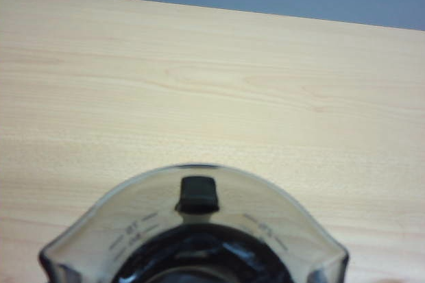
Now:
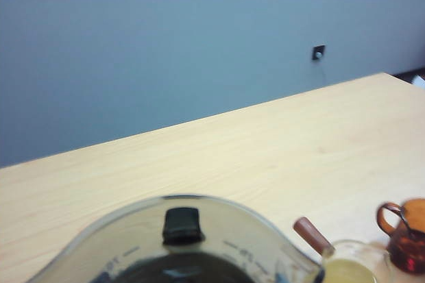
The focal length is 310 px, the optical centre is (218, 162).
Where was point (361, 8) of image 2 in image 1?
out of view
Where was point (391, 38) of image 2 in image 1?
out of view
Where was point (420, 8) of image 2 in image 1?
out of view
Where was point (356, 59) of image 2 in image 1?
out of view
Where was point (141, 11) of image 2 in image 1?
out of view
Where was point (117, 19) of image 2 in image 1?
out of view
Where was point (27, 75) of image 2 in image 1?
out of view
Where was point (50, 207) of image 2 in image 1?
[137, 41]
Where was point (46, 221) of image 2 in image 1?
[127, 51]
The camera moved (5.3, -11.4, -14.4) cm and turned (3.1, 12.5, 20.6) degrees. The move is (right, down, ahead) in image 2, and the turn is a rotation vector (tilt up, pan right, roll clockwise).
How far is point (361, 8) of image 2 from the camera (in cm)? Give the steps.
Same point in image 1: out of view, so can't triangulate
Depth by eye ≈ 194.6 cm
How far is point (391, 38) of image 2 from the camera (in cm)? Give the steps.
Same point in image 1: out of view, so can't triangulate
Depth by eye ≈ 220.6 cm
